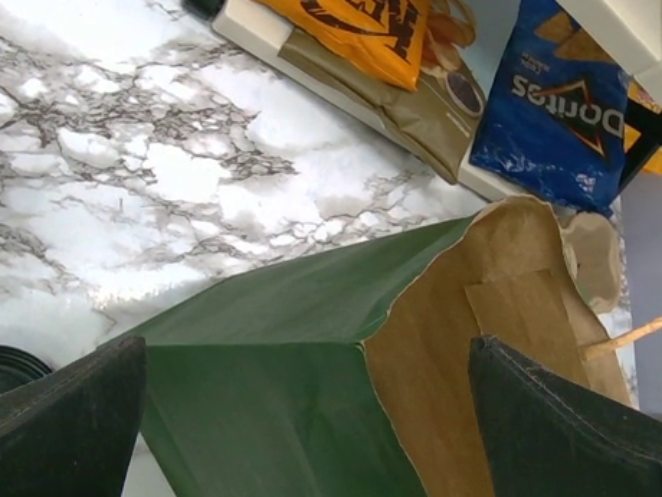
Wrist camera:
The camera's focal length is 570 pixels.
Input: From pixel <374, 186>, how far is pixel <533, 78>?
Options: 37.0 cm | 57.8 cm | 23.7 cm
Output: 23.7 cm
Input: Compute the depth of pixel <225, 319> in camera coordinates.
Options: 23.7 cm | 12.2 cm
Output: 23.7 cm
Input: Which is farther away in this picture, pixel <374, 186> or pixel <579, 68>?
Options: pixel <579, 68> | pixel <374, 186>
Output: pixel <579, 68>
